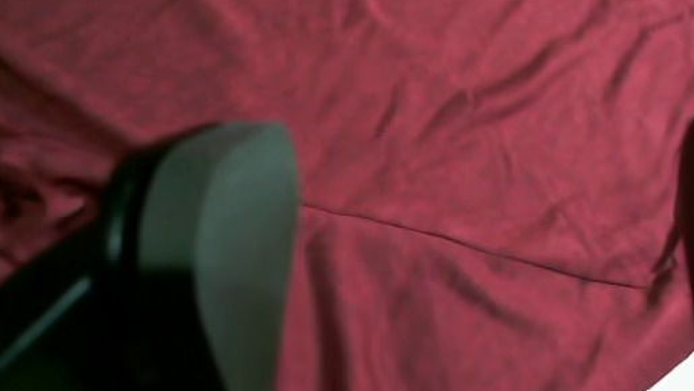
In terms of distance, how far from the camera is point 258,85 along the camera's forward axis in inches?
10.85

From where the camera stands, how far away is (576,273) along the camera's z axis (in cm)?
30.3

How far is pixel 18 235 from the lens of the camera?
222mm

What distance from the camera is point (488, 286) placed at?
28.4 cm

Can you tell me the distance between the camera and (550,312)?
294mm
